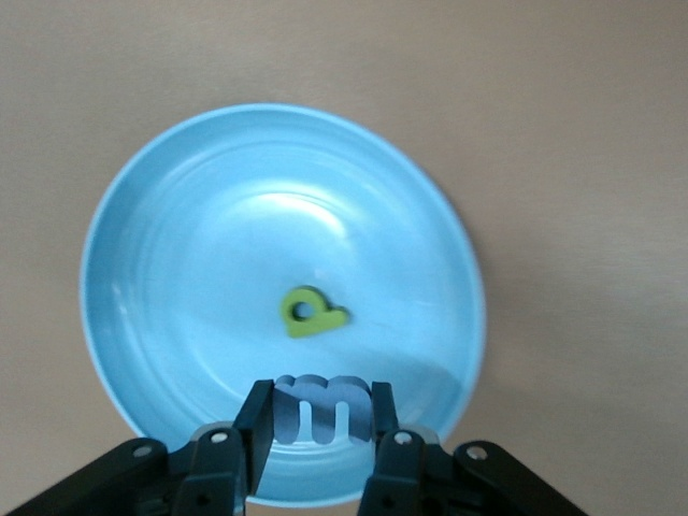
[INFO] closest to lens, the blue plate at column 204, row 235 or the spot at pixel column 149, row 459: spot at pixel column 149, row 459
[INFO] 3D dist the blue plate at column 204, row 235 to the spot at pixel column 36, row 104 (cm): 11.8
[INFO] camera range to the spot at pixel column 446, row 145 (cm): 19.2
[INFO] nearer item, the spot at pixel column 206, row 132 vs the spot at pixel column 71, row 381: spot at pixel column 206, row 132
